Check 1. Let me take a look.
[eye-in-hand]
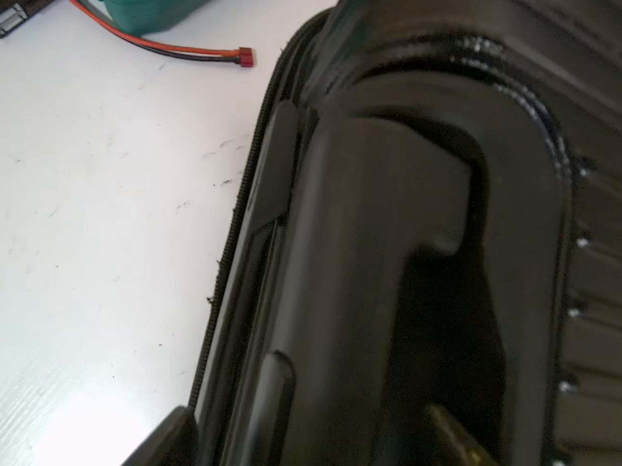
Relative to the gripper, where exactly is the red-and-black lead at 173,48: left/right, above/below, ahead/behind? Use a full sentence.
My fingers reach the red-and-black lead at 173,48 once I move 4.2 inches to the left, 4.1 inches up and 8.7 inches forward.
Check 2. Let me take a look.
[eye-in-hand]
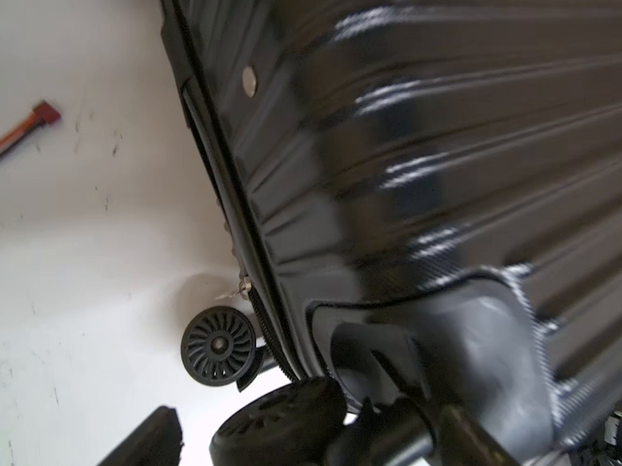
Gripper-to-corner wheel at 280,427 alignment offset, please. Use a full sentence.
The alignment correction needed for the corner wheel at 280,427 in the gripper's frame is 0.4 inches to the left and 0.2 inches down.
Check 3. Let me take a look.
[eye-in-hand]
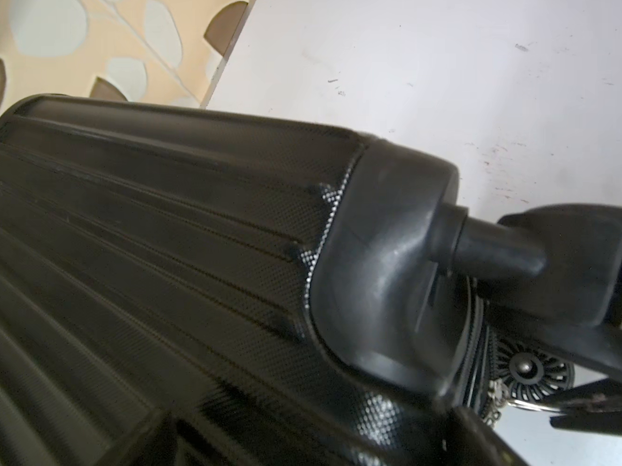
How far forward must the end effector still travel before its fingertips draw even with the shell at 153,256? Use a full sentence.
The shell at 153,256 lies ahead of the gripper tips, along the gripper axis, by 1.8 inches.
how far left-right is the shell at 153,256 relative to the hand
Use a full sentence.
The side offset from the fingertips to the shell at 153,256 works out to 2.4 inches to the left.
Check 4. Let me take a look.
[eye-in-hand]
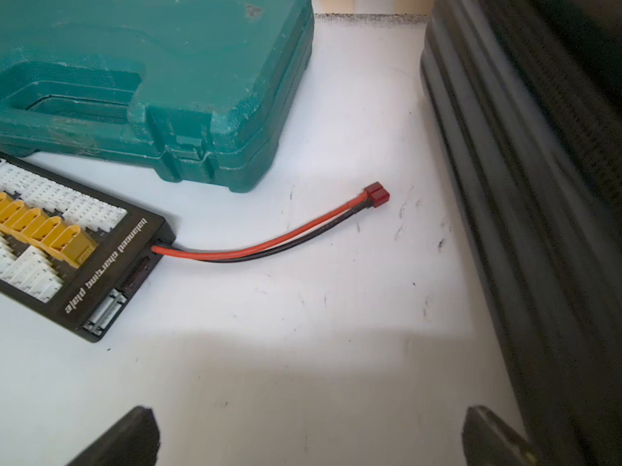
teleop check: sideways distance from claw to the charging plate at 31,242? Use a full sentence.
In the left-right direction, the charging plate at 31,242 is displaced from the claw by 5.9 inches to the left.
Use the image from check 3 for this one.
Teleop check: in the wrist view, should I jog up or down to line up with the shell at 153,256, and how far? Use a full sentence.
On the wrist cam picture, the shell at 153,256 is away from where the fingers aim, vertically, by 1.1 inches up.
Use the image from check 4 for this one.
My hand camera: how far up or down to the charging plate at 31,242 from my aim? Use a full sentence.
In the end effector frame, the vertical misalignment between the approach axis and the charging plate at 31,242 is 0.5 inches up.
